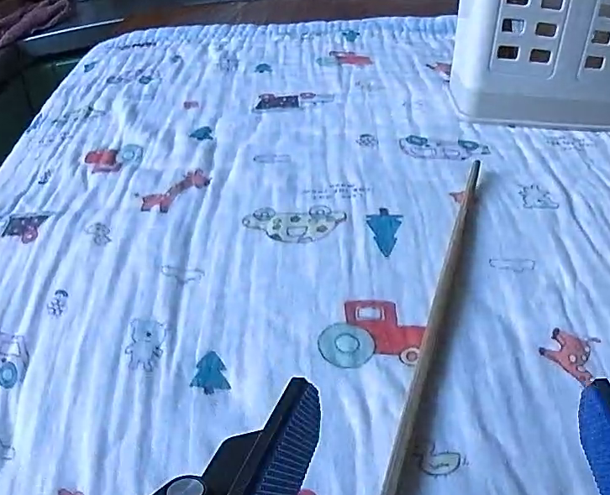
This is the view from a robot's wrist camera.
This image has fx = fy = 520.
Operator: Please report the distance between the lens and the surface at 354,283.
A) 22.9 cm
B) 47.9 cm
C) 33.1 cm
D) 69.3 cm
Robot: A)
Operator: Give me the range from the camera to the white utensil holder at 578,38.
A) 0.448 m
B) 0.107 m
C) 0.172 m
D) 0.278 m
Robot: D)
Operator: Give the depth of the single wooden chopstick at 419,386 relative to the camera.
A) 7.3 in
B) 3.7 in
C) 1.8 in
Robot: A)
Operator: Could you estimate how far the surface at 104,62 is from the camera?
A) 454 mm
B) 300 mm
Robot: A)
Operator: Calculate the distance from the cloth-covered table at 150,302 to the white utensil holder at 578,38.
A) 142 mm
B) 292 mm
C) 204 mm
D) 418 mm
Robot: B)
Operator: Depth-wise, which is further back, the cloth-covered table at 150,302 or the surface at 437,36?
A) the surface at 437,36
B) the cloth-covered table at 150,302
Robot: A)
